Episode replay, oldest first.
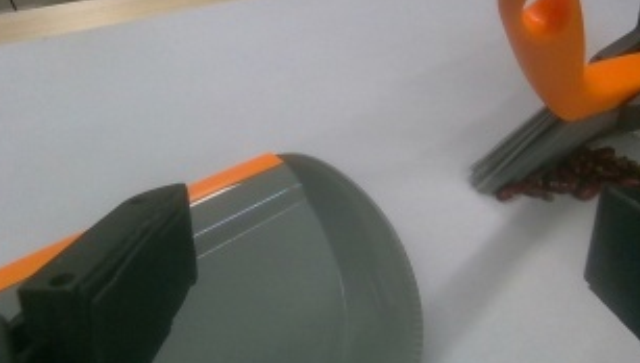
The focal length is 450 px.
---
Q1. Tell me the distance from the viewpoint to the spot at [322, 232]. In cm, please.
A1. 20.9

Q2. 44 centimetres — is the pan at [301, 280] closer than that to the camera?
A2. Yes.

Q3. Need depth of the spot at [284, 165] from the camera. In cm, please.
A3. 23.2

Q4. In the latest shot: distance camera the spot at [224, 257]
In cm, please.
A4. 19.7

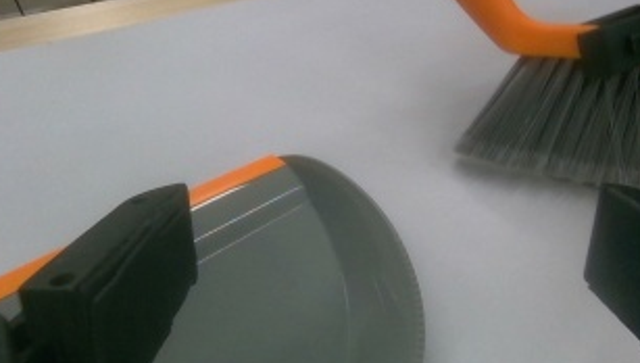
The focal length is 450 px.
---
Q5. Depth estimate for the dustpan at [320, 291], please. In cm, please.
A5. 19.0

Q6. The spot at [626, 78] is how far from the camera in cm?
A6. 21.8

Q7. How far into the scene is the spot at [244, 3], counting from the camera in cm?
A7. 39.0

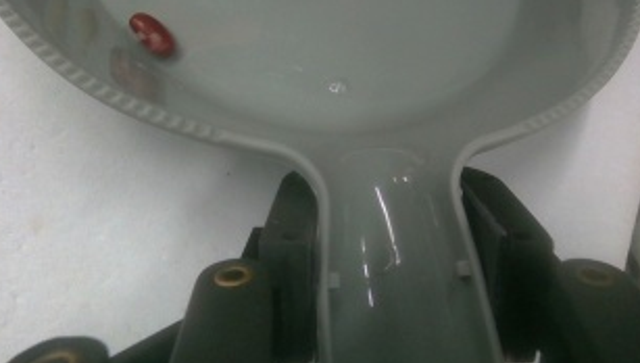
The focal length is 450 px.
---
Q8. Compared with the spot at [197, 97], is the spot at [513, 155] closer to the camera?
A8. No.

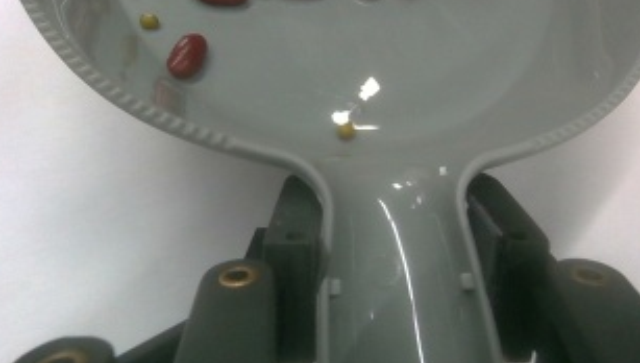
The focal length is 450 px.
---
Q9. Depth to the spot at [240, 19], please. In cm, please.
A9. 12.4

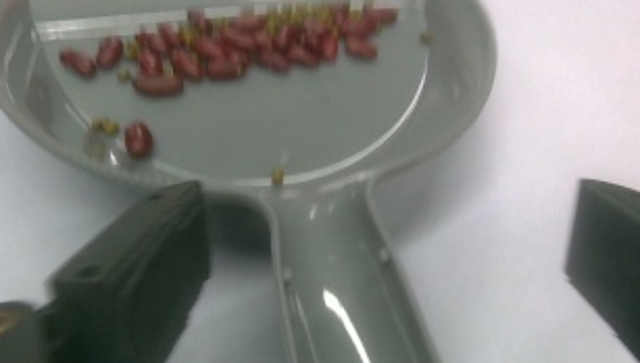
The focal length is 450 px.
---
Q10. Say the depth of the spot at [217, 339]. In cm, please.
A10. 12.8

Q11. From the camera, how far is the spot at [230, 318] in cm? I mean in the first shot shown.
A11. 17.8

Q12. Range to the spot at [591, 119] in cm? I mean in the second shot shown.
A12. 22.5

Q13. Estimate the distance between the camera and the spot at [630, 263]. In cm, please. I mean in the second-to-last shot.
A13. 14.0

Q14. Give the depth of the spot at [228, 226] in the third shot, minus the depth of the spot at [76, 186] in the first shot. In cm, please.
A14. -11.3

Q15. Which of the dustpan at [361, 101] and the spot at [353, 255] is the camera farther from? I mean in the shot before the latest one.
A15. dustpan at [361, 101]

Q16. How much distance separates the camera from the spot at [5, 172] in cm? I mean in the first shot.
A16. 22.7

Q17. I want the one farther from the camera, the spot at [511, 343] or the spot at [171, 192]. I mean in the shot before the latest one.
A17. spot at [171, 192]

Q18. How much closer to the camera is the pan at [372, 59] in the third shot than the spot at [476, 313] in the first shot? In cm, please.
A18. 7.0

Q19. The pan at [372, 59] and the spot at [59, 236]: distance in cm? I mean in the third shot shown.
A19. 8.7

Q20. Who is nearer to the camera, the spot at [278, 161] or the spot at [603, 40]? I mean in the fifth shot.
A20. spot at [278, 161]

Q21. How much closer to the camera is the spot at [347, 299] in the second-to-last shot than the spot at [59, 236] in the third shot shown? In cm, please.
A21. 2.8

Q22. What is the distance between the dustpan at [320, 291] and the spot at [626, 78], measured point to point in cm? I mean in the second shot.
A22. 18.5

